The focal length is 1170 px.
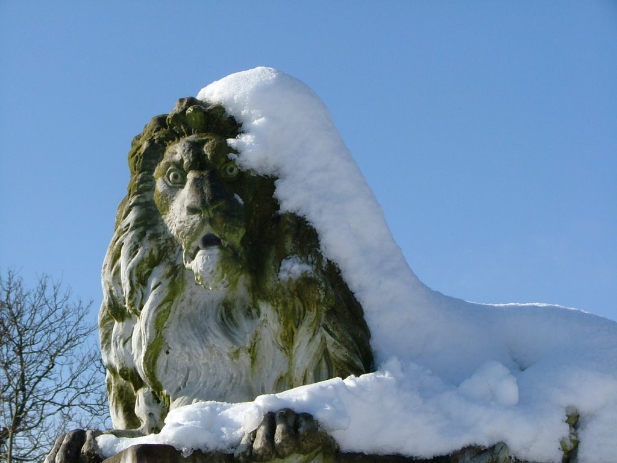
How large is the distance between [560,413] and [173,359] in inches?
66.4

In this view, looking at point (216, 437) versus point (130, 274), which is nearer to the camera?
point (216, 437)

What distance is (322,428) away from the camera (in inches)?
177

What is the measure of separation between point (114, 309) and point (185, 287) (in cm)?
36

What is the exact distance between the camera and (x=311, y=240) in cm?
525

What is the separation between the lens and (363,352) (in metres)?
5.20

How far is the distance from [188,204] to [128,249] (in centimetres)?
42

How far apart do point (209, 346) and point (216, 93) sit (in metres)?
1.19

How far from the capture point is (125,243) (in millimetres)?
5324

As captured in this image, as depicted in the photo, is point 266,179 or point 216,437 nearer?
point 216,437

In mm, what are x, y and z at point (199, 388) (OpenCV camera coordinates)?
(-475, 686, 5113)

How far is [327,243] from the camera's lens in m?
5.26

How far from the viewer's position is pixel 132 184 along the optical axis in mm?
5449

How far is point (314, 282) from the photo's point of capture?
5113 millimetres

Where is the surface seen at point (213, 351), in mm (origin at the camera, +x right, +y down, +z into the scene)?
(-417, 528, 5145)

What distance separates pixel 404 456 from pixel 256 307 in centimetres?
99

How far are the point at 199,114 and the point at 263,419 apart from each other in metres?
1.54

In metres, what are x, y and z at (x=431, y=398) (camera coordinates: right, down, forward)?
(0.51, 0.69, 4.85)

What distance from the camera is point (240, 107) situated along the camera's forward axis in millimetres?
5422

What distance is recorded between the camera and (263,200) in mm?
5301
